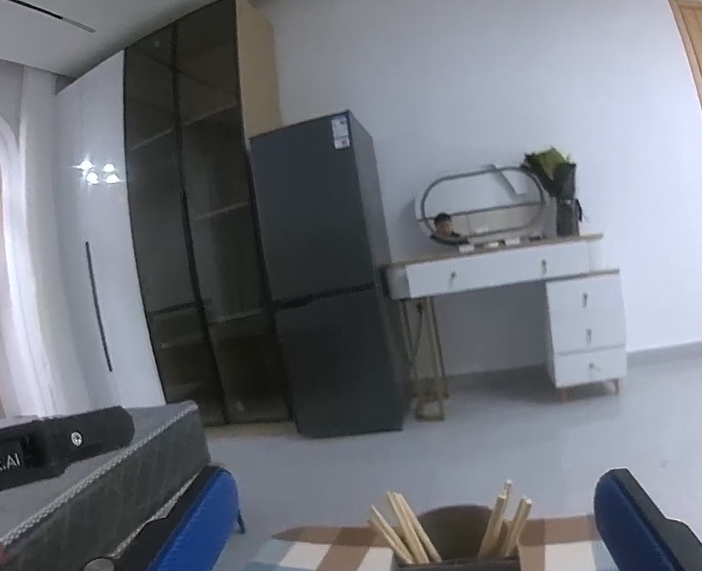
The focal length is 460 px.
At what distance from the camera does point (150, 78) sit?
2.177 metres

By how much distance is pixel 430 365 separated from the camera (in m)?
2.293

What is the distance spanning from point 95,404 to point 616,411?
111.68 inches

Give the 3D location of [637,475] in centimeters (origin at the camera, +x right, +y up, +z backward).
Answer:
(84.7, -55.4, -107.8)

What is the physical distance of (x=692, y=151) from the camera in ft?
6.184

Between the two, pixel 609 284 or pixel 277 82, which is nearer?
pixel 609 284

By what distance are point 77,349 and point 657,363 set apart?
3.360 m

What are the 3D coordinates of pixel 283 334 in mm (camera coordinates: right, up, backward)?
(-295, -208, -1969)

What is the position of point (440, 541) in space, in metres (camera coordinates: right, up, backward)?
(0.072, -0.220, -0.343)

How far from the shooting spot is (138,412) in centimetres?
125.6

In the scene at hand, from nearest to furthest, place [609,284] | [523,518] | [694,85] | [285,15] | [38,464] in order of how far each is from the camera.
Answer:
[38,464], [523,518], [609,284], [694,85], [285,15]

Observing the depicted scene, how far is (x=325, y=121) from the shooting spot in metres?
1.854

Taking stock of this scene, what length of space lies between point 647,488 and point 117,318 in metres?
2.581

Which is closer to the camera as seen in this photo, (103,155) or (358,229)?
(358,229)

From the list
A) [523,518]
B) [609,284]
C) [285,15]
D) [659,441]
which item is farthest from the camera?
[285,15]

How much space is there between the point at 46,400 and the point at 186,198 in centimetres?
149.5

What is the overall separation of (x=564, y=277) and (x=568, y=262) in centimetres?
6.4

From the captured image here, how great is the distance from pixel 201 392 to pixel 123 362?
22.29 inches

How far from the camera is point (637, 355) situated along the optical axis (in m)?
2.042

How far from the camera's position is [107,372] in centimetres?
240.3

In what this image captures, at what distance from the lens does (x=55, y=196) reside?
2.430 metres

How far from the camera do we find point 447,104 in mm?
2223

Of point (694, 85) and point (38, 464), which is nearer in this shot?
point (38, 464)
